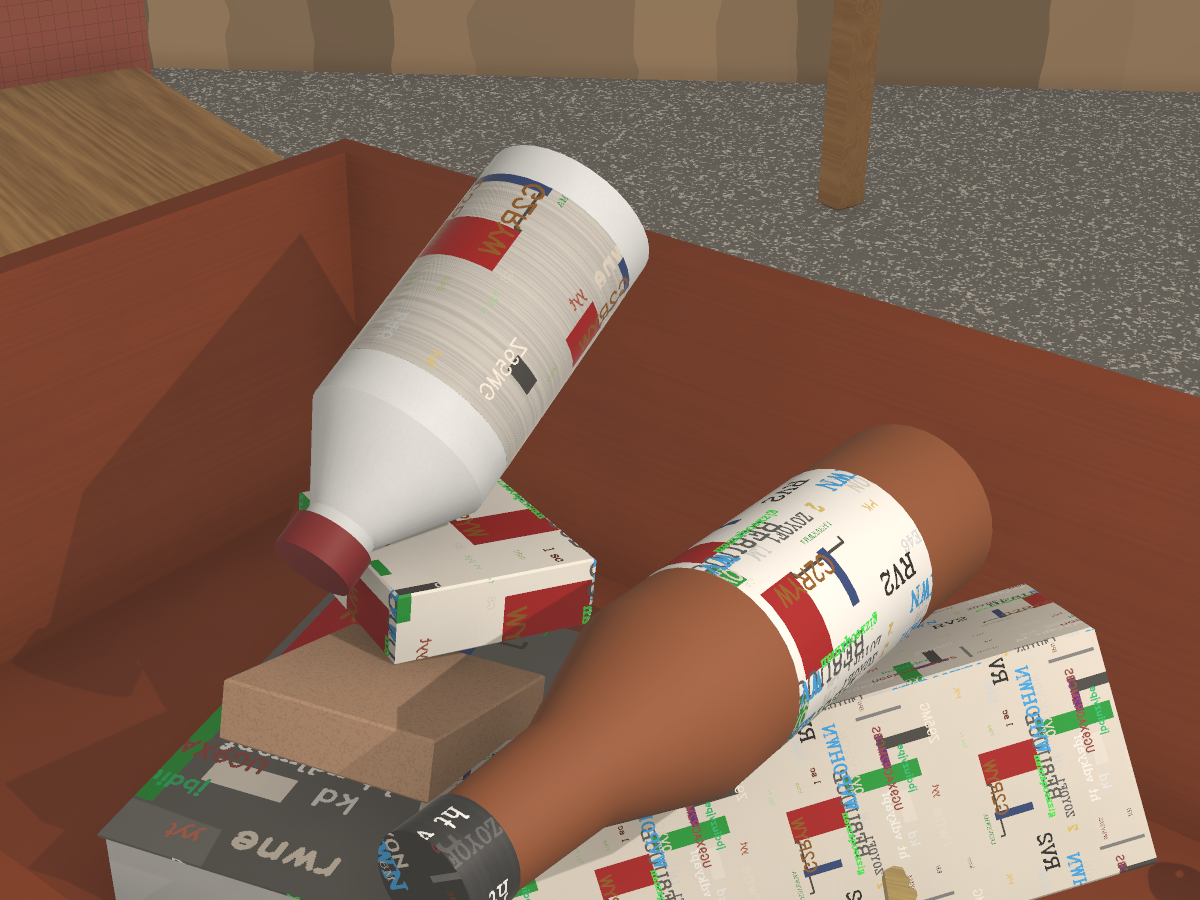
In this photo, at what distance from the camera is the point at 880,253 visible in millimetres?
2788

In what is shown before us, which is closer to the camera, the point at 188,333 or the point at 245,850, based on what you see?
the point at 245,850

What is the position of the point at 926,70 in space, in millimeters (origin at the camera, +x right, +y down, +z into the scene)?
(683, -794, 3576)

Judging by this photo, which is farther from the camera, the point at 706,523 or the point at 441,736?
the point at 706,523

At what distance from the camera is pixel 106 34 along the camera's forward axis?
1.439 metres

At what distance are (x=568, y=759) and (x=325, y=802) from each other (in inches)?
7.86

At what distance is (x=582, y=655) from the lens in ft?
1.469

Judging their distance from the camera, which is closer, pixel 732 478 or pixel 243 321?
pixel 732 478

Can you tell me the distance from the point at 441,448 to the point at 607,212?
11.0 centimetres

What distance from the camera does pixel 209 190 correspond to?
0.735 m

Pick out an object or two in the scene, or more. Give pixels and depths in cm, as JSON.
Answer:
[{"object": "box", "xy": [910, 782], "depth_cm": 49.7}]

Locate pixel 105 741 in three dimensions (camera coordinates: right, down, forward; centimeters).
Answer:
(-19.4, 11.5, 67.2)

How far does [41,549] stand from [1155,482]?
1.454 ft

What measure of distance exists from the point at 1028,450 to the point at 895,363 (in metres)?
0.059

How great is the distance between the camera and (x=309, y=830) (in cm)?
57.9

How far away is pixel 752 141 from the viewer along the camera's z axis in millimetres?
3265

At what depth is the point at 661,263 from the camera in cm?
68.7

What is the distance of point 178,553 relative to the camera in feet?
2.549
